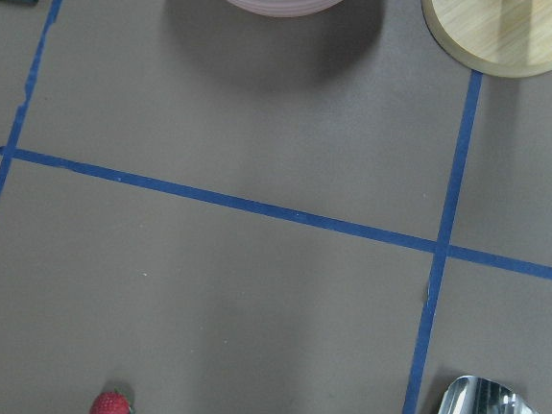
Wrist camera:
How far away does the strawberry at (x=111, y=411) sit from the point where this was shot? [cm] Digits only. 34.8
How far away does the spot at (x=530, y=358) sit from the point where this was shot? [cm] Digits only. 35.4
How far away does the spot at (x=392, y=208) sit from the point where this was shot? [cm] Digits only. 37.9
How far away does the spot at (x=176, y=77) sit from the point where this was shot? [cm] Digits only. 41.0
